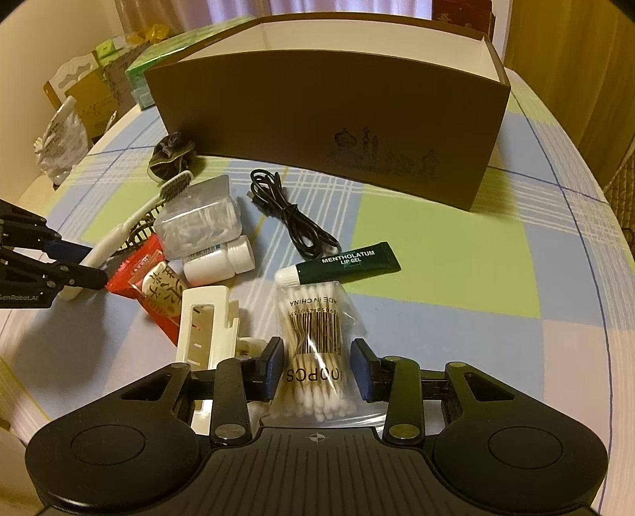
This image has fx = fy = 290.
**Question:** If you measured straight from pixel (x=455, y=334) to pixel (x=236, y=272) with a ruler, what would you get? I need it in inches. Digits only.
**Answer:** 5.8

**Question:** which is deeper pixel (x=236, y=272) or pixel (x=310, y=335)
**Answer:** pixel (x=236, y=272)

**Question:** Pixel (x=263, y=395) or pixel (x=401, y=332), farther from camera?
**Answer:** pixel (x=401, y=332)

**Question:** Please report the distance between the lens and pixel (x=455, y=334). I need it in inches. Digits only.
**Answer:** 6.6

**Question:** Give me the depth of pixel (x=417, y=162). I need it in inches. Digits only.
**Answer:** 8.2

**Question:** If I'm looking through this camera, how far away is pixel (x=122, y=266)? I need it in inches. Digits only.
**Answer:** 6.6

